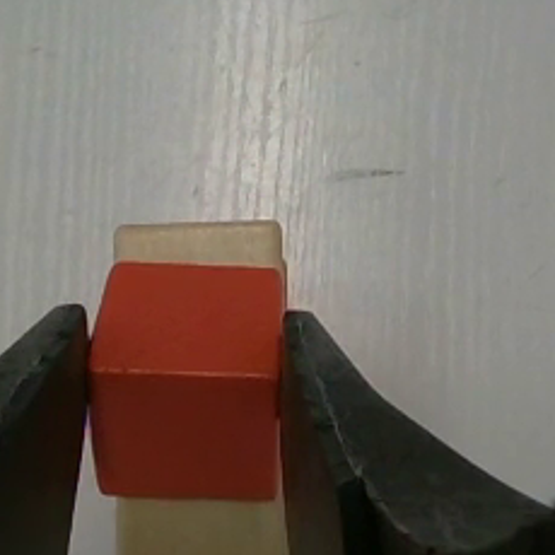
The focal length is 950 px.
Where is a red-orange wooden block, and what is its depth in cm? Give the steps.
Location: (189, 336)
Opposite edges: (180, 499), (189, 267)
Span in the image = sqrt((189 - 180)**2 + (499 - 267)**2) = 232 px
Physical span ~ 3.7 cm
Distance from the camera = focal length * physical span / span in the image = 950 * 3.7 / 232 = 15.2 cm
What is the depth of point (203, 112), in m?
0.247
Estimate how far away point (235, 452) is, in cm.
14.5
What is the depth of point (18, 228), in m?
0.243
